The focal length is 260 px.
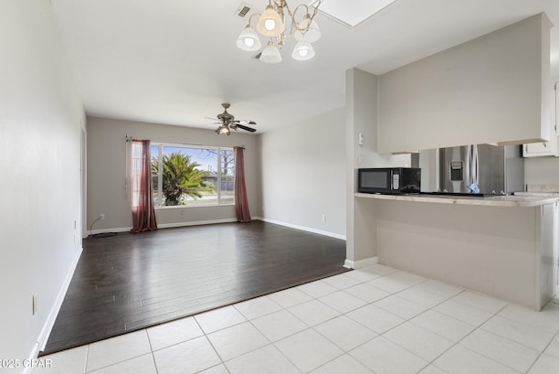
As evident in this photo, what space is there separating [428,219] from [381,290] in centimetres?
104

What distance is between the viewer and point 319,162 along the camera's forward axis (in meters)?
5.70

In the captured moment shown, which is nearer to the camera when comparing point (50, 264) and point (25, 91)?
point (25, 91)

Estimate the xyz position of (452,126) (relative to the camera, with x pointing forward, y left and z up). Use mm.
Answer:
(2863, -1891, 659)

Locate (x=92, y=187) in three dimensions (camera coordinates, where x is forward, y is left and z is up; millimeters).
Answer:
(5714, 4082, 1)

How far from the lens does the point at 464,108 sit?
2.76 m

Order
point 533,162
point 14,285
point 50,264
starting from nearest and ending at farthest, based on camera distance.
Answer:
point 14,285
point 50,264
point 533,162

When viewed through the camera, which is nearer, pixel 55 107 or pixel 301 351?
pixel 301 351

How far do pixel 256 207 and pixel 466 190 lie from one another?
5.78 meters

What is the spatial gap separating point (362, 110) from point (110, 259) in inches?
165

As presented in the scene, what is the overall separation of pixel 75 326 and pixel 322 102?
4.57 meters

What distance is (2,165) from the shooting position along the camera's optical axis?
48.8 inches

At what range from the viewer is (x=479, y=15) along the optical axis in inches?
89.4

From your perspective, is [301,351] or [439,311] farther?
[439,311]

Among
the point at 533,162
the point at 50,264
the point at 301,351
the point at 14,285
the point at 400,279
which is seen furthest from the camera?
the point at 533,162

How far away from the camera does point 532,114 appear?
7.62ft

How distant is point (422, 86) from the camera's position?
311 centimetres

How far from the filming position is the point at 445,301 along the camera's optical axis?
8.17ft

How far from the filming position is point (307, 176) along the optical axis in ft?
19.8

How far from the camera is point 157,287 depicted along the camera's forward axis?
2.82 m

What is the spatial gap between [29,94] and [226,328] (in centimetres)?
208

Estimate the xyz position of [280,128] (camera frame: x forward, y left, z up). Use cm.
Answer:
(692, -4, 155)

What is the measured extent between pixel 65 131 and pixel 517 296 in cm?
488
